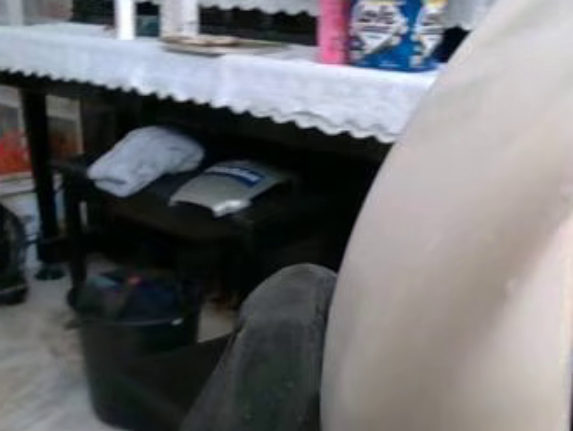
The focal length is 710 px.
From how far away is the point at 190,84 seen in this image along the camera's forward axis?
1389 mm

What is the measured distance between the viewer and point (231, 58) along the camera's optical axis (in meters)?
1.318

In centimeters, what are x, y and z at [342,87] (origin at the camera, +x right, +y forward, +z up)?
(9.4, 117.1, 20.8)

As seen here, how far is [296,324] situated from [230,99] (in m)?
1.279

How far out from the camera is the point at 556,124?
6.6 centimetres

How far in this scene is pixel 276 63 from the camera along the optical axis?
4.110ft

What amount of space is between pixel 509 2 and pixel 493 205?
0.96 inches

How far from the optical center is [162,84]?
1.435m

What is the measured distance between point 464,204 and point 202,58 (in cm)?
133.5

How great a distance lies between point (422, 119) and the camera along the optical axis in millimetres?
76

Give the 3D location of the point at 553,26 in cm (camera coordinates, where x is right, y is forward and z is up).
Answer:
(2.6, 6.9, 1.9)

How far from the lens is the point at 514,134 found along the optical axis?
0.067 m

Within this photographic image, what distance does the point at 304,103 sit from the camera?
4.015 ft

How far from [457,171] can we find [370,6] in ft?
3.727

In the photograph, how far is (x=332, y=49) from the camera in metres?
1.222

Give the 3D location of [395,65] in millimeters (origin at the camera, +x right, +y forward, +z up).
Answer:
(180, 1168, 245)
